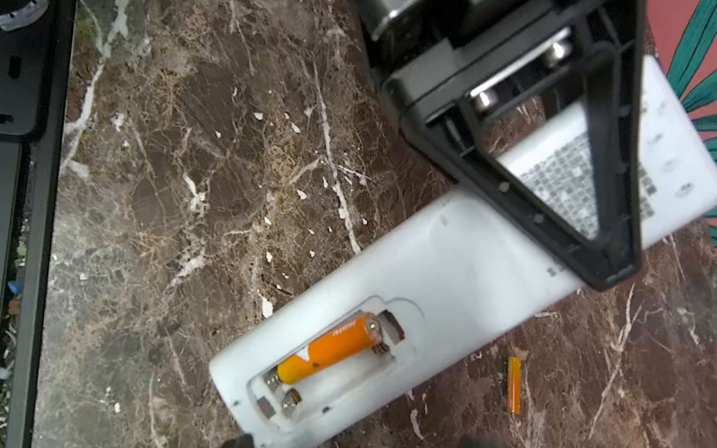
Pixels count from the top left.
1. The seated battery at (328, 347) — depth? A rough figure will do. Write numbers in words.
fourteen centimetres
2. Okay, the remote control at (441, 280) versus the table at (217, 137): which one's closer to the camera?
the remote control
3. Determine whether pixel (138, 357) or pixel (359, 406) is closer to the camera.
pixel (359, 406)
